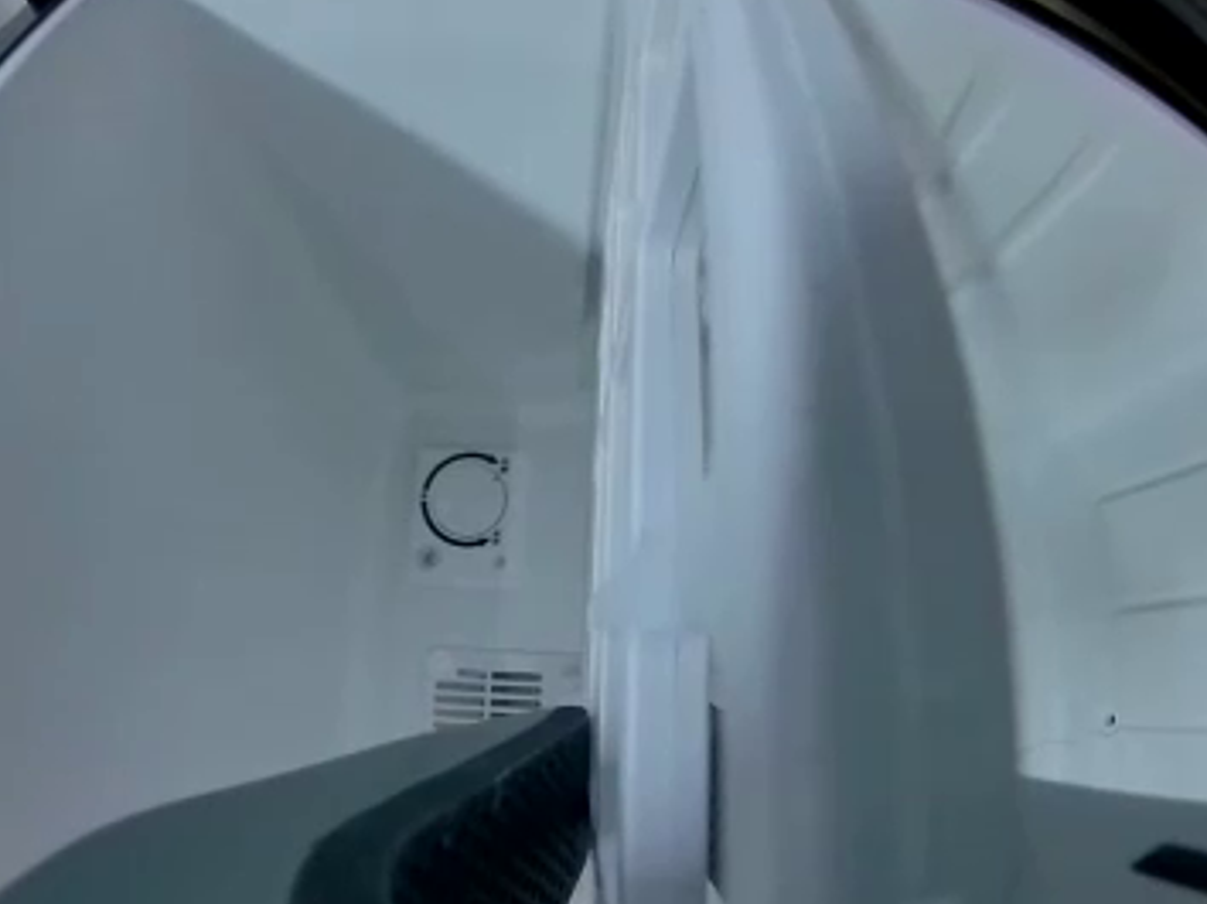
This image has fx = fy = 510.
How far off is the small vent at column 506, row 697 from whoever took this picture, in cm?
about 19.5 cm
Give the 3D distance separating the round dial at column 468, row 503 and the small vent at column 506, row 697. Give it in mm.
about 82 mm
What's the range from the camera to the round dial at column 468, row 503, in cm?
about 21.3 cm
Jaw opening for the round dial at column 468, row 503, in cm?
about 3.7 cm
